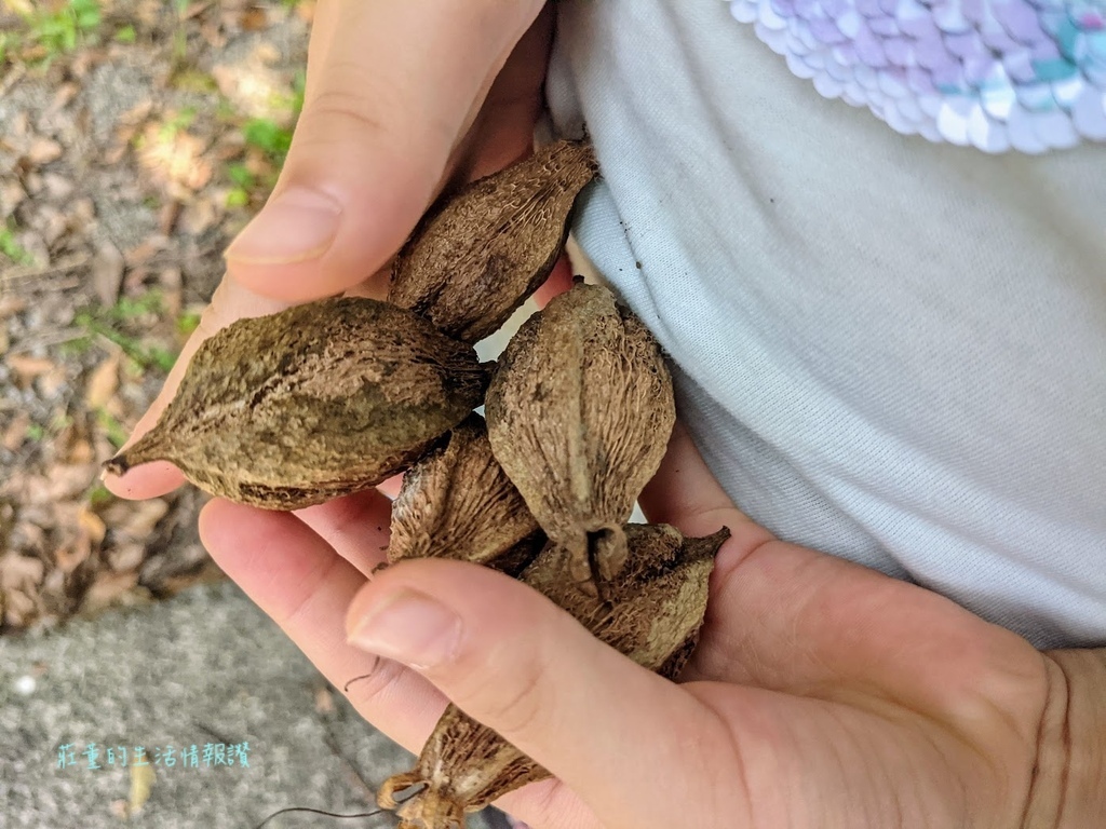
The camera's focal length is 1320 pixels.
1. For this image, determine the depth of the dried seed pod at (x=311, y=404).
16.9 centimetres
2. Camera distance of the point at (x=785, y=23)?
16.6 centimetres
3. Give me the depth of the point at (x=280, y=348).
17.1 centimetres
